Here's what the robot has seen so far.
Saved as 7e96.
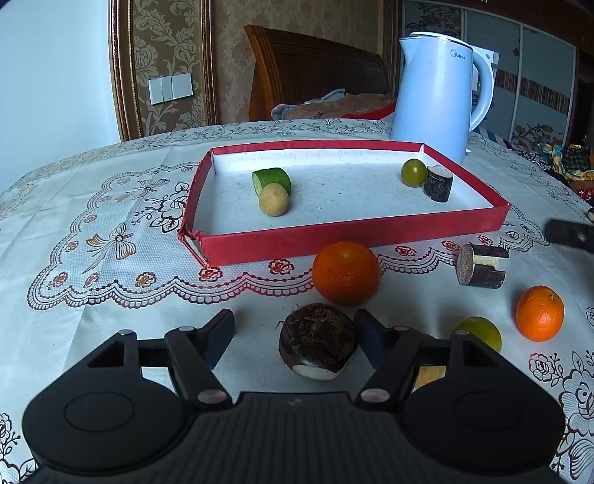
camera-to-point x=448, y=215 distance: 22 centimeters
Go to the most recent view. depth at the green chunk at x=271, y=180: 26 centimeters
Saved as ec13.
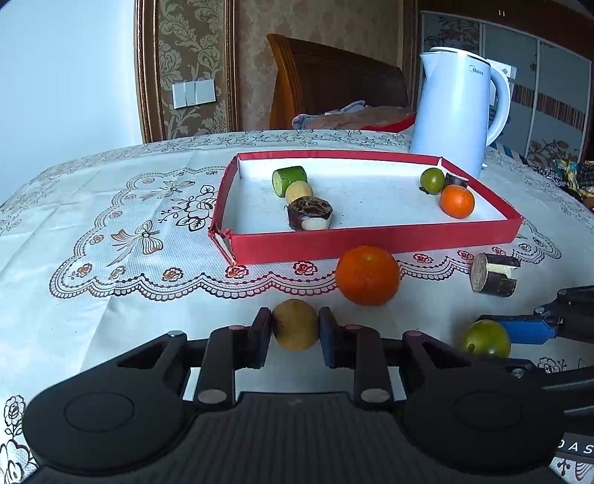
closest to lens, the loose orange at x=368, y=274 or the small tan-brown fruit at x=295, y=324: the small tan-brown fruit
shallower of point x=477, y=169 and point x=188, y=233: point x=188, y=233
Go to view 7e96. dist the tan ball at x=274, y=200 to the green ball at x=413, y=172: 18 centimeters
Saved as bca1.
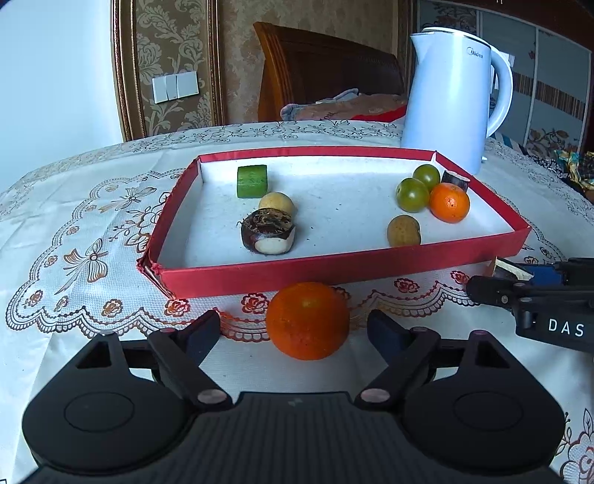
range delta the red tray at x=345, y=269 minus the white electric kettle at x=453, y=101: -15 centimeters
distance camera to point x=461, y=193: 23 centimeters
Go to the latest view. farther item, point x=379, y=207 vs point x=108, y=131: point x=108, y=131
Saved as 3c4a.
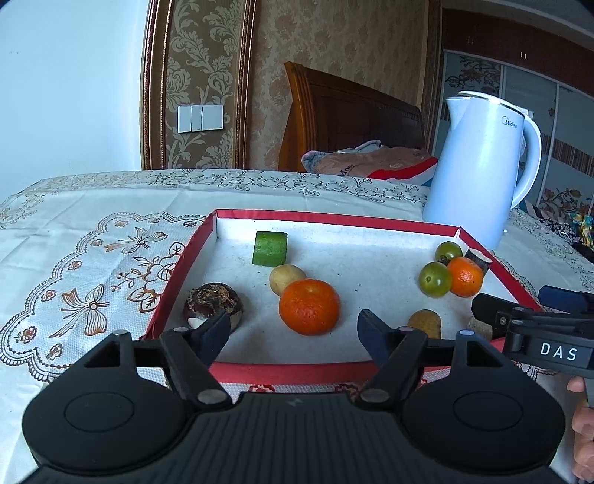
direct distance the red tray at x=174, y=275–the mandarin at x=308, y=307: 10 centimeters
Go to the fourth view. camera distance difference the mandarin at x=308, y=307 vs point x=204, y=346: 8 centimeters
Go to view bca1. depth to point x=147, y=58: 63 centimeters
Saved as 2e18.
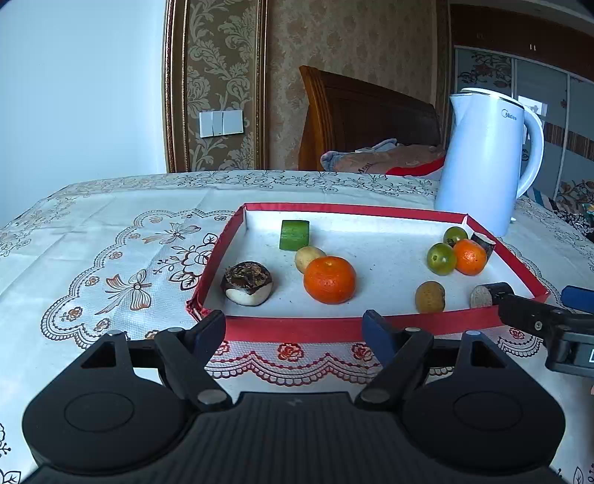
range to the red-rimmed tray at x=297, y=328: 18 centimeters
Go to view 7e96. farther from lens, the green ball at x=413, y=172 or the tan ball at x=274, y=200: the green ball
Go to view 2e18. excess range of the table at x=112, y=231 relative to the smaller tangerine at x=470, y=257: 8 centimeters
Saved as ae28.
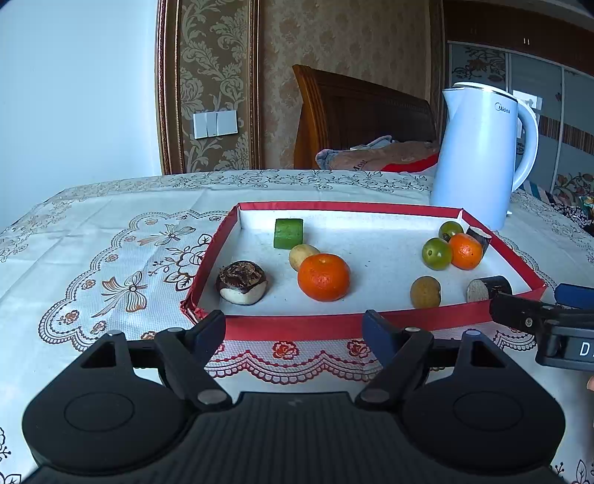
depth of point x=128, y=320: 20 centimeters
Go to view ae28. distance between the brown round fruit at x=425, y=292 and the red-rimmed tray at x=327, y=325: 9 centimeters
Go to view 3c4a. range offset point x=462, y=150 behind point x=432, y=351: 25 centimeters
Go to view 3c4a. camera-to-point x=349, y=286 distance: 25 centimeters
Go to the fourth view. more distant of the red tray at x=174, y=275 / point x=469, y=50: point x=469, y=50
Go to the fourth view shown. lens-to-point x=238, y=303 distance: 19 centimeters
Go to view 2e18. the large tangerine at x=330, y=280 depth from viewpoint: 22 centimeters
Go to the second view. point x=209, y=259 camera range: 22 centimeters
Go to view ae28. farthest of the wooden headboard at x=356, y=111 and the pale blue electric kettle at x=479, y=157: the wooden headboard
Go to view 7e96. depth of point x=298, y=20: 118 centimeters
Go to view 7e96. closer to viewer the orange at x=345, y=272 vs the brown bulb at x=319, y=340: the brown bulb
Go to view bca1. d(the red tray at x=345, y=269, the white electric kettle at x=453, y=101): 34 centimeters
